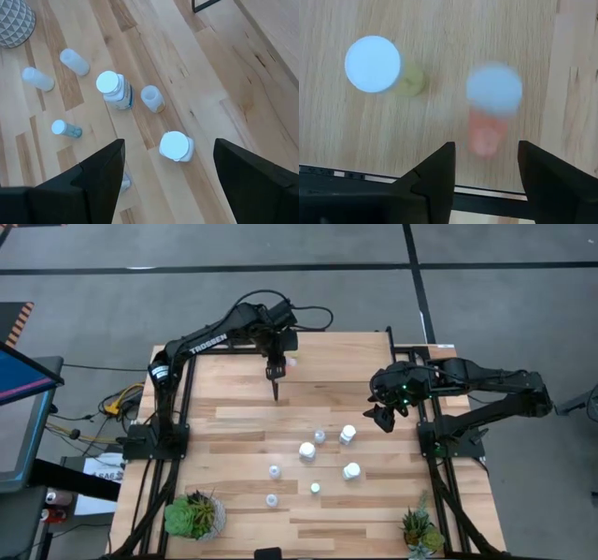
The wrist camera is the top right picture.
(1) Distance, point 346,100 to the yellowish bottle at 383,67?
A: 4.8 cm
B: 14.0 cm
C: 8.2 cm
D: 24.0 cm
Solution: C
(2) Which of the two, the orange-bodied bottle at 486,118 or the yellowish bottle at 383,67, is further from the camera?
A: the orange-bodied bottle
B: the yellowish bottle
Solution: A
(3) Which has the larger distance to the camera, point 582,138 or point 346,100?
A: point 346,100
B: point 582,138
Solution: B
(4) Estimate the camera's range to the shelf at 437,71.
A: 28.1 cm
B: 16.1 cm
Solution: B
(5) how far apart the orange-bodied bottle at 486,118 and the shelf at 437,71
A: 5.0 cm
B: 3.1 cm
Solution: A
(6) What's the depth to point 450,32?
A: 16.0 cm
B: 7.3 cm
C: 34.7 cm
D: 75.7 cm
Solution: A
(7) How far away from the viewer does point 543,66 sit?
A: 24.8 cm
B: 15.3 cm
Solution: B
